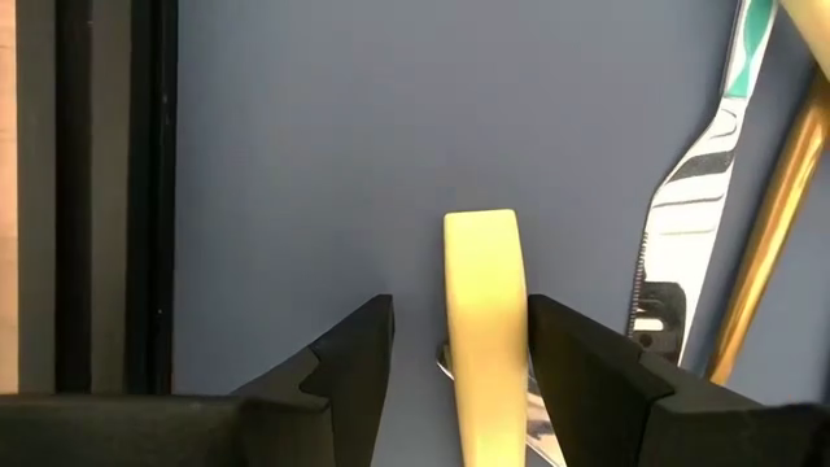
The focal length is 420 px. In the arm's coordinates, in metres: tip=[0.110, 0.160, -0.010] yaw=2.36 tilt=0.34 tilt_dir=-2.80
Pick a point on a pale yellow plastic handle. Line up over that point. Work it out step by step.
Pale yellow plastic handle: pixel (486, 324)
Spot straight below the gripper: (457, 310)
Gap right in the image ≈ 0.004 m
Gap up in the image ≈ -0.001 m
Image right, in the arm's axes = (cos(yaw), sin(yaw)) = (cos(2.36), sin(2.36)) = (-0.710, 0.704)
Image up, in the arm's axes = (-sin(yaw), cos(yaw)) = (-0.704, -0.710)
Move = gap right × image right + gap up × image up = 0.004 × (-0.710, 0.704) + (-0.001) × (-0.704, -0.710) = (-0.002, 0.004) m
Target = tip + move = (0.110, 0.160) + (-0.002, 0.004) = (0.108, 0.164) m
Distance to move = √((-0.002)² + 0.004²) = 0.004 m
Lined up to begin with (within 0.02 m)? 0.004 < 0.02, so yes
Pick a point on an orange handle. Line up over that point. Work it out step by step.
Orange handle: pixel (768, 221)
Spot straight below the gripper: (457, 310)
Gap right in the image ≈ 0.088 m
Gap up in the image ≈ 0.023 m
Image right, in the arm's axes = (cos(yaw), sin(yaw)) = (cos(2.36), sin(2.36)) = (-0.710, 0.704)
Image up, in the arm's axes = (-sin(yaw), cos(yaw)) = (-0.704, -0.710)
Move = gap right × image right + gap up × image up = 0.088 × (-0.710, 0.704) + 0.023 × (-0.704, -0.710) = (-0.079, 0.046) m
Target = tip + move = (0.110, 0.160) + (-0.079, 0.046) = (0.031, 0.206) m
Distance to move = √((-0.079)² + 0.046²) = 0.091 m
Lined up to begin with (within 0.02 m)? 0.091 ≥ 0.02, so no
